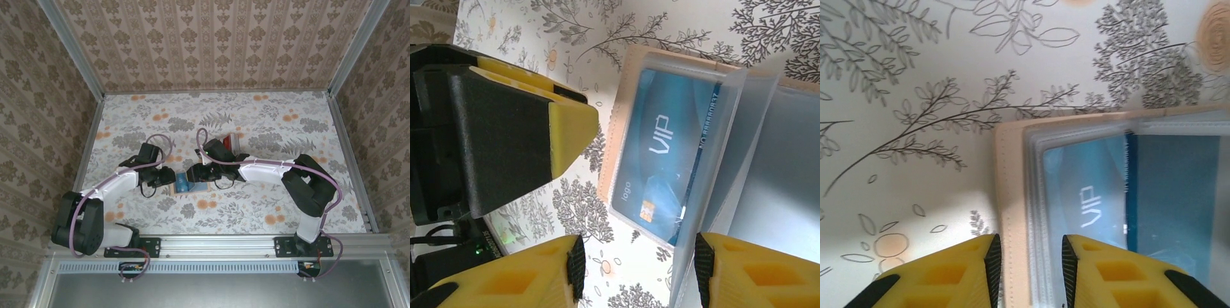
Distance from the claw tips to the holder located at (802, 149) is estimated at 3 in.
